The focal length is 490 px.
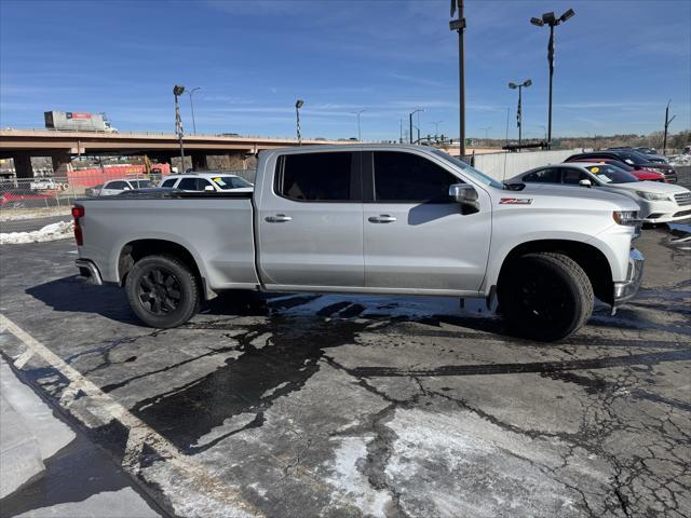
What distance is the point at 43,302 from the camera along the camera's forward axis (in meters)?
7.08

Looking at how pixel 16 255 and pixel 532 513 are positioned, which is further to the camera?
pixel 16 255

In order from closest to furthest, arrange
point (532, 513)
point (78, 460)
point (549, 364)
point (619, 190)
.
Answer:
point (532, 513) → point (78, 460) → point (549, 364) → point (619, 190)

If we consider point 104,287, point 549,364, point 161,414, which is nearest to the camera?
point 161,414

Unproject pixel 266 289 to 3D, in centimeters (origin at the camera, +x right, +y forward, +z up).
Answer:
(-86, 532, -33)

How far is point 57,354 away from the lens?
496 centimetres

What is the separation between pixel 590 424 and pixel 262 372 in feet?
8.42

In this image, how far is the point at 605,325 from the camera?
5242 mm

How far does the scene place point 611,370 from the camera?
4.12m

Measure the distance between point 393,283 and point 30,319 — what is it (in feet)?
15.4

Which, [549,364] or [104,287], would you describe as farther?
[104,287]

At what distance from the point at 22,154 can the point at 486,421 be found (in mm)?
81455

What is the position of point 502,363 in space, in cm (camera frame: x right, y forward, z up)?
(138, 434, -92)

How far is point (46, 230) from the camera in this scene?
15.4 m

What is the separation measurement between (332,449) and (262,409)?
77 cm

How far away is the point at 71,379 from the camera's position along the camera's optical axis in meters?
4.33

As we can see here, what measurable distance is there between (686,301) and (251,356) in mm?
5220

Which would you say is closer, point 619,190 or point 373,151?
point 373,151

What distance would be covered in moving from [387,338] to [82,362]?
297 centimetres

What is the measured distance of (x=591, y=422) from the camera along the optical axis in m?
3.33

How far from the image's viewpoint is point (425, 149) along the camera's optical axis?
4816mm

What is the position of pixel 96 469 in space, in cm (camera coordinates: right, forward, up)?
(-149, 296, -126)

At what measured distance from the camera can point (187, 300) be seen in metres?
5.43
